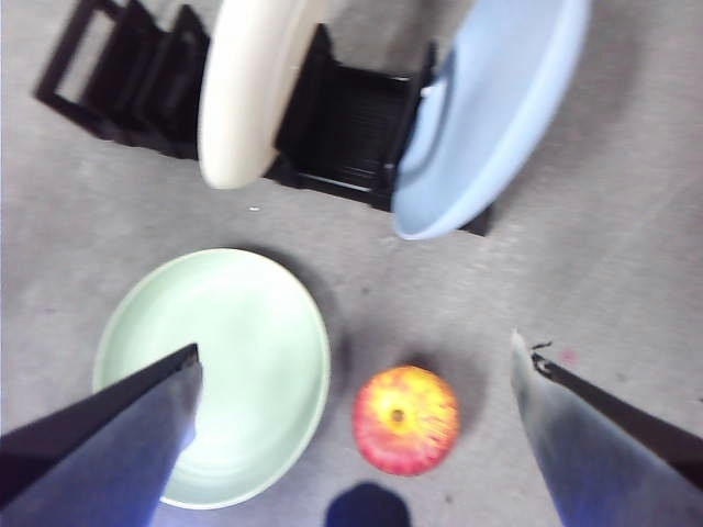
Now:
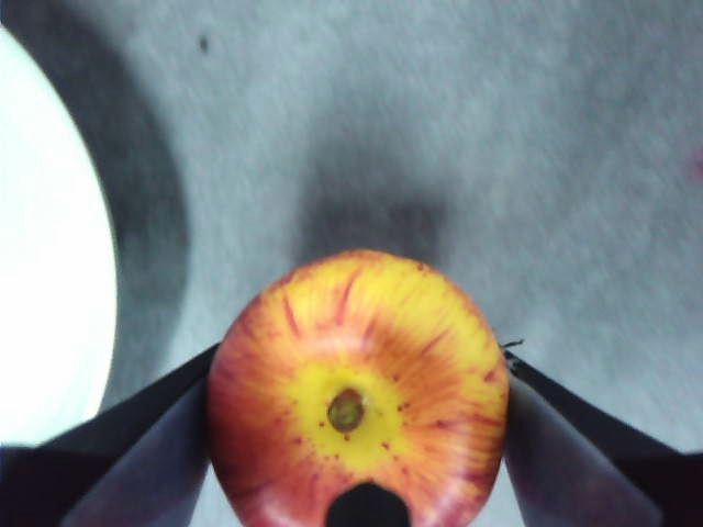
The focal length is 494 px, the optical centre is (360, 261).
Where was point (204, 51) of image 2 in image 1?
[365, 293]
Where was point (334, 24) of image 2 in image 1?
[416, 287]
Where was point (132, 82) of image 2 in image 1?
[336, 303]
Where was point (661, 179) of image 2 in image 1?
[552, 359]
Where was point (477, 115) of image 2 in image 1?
[473, 326]
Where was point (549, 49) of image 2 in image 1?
[503, 302]
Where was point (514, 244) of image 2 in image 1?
[488, 382]
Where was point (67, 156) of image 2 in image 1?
[313, 331]
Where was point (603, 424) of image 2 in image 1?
on the gripper
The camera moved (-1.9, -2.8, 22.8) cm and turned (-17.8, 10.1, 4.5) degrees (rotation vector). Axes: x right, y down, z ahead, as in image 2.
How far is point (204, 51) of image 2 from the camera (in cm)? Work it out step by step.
Match in image 1: (365, 293)
Lens distortion: small
Without the rotation = (365, 293) rotated by (17.8, -10.1, -4.5) degrees = (272, 139)
Disparity in y = 139 - 51 = 88 px
Pixels from centre = 139 - 261 = -122 px
Depth = (focal length · move down - pixels from centre · move ahead) / disparity = (494 · (-2.8) - (-122) · 22.8) / 88 = (-1383.2 - (-2781.6)) / 88 = 1398.4 / 88 = 15.9 cm
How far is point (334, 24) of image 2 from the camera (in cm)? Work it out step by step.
Match in image 1: (416, 287)
Lens distortion: small
Without the rotation = (416, 287) rotated by (17.8, -10.1, -4.5) degrees = (324, 129)
Disparity in y = 129 - 24 = 105 px
Pixels from centre = 129 - 261 = -132 px
Depth = (focal length · move down - pixels from centre · move ahead) / disparity = (494 · (-2.8) - (-132) · 22.8) / 105 = (-1383.2 - (-3009.6)) / 105 = 1626.4 / 105 = 15.5 cm
